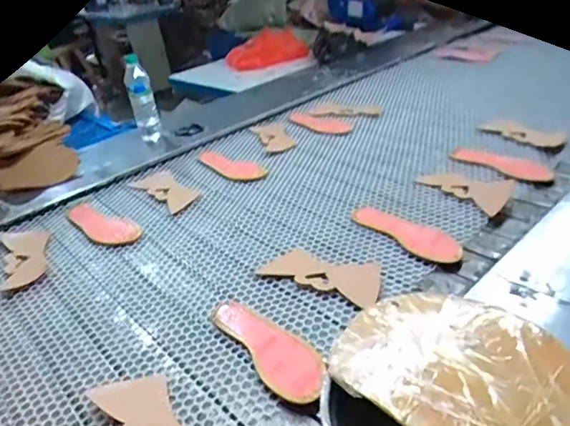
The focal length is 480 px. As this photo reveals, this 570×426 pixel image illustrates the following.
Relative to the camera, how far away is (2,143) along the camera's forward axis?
1.192m

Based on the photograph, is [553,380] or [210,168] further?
[210,168]

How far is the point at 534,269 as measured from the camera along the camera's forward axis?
681 millimetres

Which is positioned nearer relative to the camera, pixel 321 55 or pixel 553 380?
pixel 553 380

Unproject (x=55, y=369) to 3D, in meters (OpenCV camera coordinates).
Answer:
(-0.325, 0.222, 0.675)

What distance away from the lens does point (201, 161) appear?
1.212 meters

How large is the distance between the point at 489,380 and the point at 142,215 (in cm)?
77.7

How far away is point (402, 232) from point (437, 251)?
2.66 inches

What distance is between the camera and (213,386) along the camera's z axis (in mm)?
617

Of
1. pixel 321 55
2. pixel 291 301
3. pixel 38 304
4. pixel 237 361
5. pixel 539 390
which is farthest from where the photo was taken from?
pixel 321 55

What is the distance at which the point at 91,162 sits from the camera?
4.038ft

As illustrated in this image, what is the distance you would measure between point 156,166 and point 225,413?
0.774m

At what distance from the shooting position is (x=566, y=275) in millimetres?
647

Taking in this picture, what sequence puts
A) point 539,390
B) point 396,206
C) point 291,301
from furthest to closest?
point 396,206
point 291,301
point 539,390

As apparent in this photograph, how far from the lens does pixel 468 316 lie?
524 millimetres

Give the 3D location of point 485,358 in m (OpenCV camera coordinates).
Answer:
(0.202, 0.147, 0.481)

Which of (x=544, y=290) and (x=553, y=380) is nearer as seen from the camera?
(x=553, y=380)

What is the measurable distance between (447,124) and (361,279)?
2.017 ft

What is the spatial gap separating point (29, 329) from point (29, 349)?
0.159 feet

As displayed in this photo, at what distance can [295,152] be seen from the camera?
1212 mm

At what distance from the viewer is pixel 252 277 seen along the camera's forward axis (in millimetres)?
795

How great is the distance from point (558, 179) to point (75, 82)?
53.57 inches

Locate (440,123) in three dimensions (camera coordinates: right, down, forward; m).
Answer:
(0.398, -0.230, 1.220)
